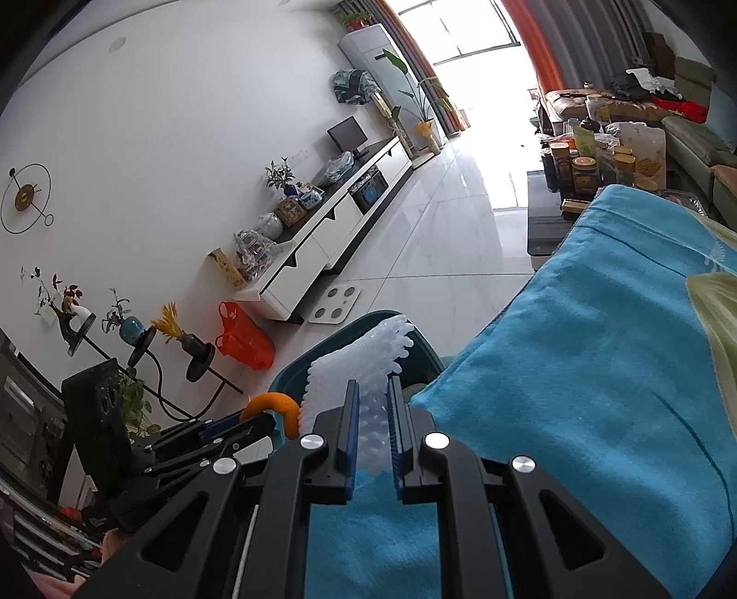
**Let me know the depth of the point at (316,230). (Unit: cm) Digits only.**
166.0

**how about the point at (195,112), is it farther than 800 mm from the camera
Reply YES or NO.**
YES

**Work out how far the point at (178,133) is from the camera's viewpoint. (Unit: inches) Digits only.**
45.6

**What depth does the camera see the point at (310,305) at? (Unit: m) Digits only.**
1.720

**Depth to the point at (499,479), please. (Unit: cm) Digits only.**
6.4

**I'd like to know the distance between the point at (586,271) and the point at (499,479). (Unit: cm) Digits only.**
17.1

